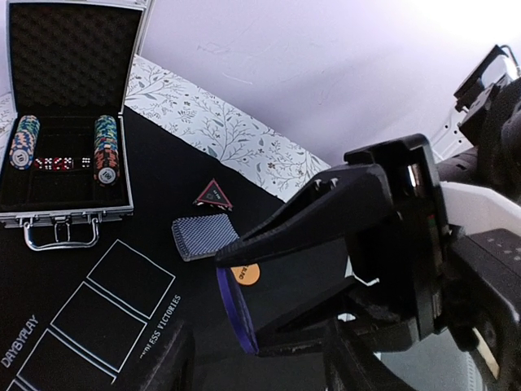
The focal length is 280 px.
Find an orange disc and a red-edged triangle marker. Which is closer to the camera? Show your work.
Orange disc: at (245, 274), depth ~ 39.0 cm
Red-edged triangle marker: at (213, 194), depth ~ 45.9 cm
Compare the depths: 39.0 < 45.9
Closer to the camera: orange disc
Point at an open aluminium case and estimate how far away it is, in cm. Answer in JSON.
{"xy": [65, 213], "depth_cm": 29.1}
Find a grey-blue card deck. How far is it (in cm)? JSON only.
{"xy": [202, 236], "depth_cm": 37.5}
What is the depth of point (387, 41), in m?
0.537
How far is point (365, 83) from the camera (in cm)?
61.9
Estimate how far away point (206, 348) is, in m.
0.297
